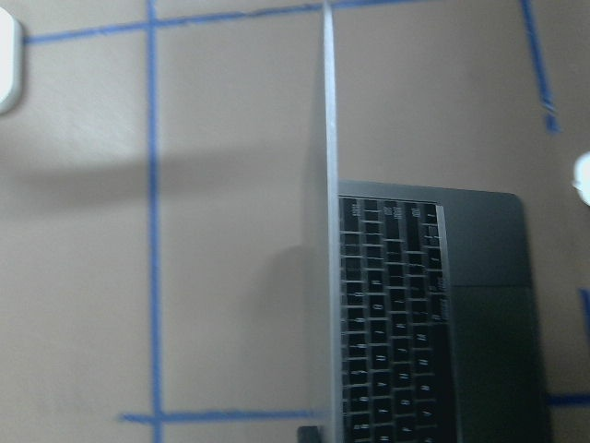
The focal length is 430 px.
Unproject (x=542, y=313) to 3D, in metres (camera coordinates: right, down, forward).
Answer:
(0.219, 0.079, 0.379)

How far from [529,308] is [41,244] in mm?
471

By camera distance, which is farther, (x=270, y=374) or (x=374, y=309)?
(x=270, y=374)

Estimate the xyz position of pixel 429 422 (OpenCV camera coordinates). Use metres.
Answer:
(0.108, 0.160, 0.345)

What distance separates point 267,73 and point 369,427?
345 millimetres

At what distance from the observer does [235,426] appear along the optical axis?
1.265 feet

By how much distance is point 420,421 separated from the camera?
34.4 cm

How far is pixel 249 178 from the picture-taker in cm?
42.6

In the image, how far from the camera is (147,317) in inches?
16.18

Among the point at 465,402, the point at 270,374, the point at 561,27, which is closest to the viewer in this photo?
the point at 465,402

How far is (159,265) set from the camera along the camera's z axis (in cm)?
41.8

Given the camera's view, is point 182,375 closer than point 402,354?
No

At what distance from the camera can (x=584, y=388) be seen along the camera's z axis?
36.4 cm

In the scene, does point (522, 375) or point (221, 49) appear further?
point (221, 49)

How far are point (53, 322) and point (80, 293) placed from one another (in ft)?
0.125

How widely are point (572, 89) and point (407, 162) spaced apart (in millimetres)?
174

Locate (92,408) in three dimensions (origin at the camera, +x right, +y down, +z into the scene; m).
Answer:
(-0.190, 0.172, 0.400)

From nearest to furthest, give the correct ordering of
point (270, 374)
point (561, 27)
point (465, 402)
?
1. point (465, 402)
2. point (270, 374)
3. point (561, 27)

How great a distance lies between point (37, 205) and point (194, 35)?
0.242m

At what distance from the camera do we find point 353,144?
16.66 inches

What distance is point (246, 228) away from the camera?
41.7 centimetres

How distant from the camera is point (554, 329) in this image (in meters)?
0.375

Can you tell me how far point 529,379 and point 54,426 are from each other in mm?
431
